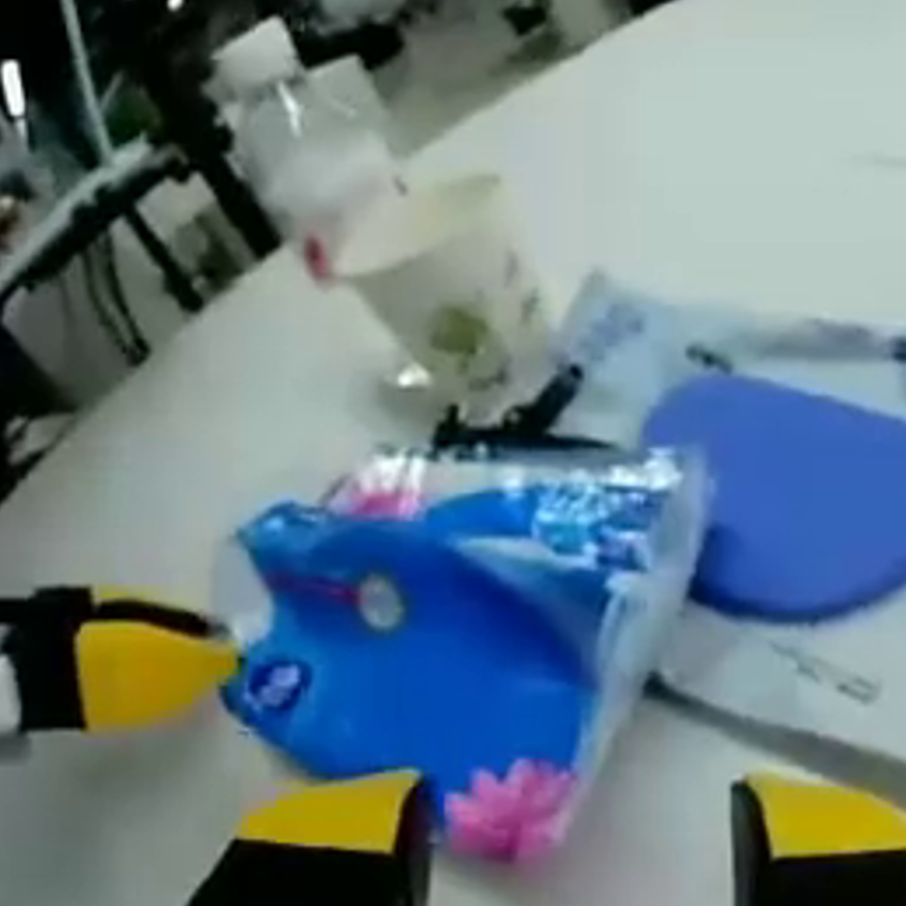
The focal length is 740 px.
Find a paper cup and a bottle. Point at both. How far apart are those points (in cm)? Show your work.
Paper cup: pixel (432, 257), depth ≈ 24.8 cm
Bottle: pixel (313, 152), depth ≈ 27.1 cm
Gap in the image plane ≈ 7.6 cm
Depth gap = 27.1 − 24.8 = 2.3 cm
Total distance = √(gap in the image plane² + depth gap²) = √(7.6² + 2.3²) = 7.9 cm
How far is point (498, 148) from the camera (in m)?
0.574
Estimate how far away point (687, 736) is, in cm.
17.1
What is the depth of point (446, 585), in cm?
18.4
